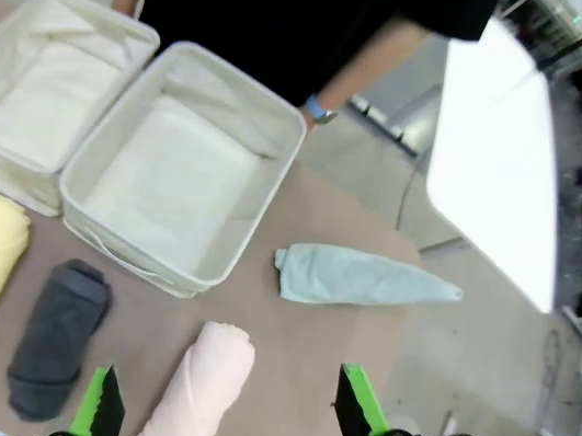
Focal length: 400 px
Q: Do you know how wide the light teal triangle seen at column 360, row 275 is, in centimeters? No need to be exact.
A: 8 cm
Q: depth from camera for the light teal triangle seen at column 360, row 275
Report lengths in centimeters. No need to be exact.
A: 54 cm
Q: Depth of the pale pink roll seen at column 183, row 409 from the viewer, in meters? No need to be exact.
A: 0.45 m
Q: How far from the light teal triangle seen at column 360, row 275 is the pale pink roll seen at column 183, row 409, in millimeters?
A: 296 mm
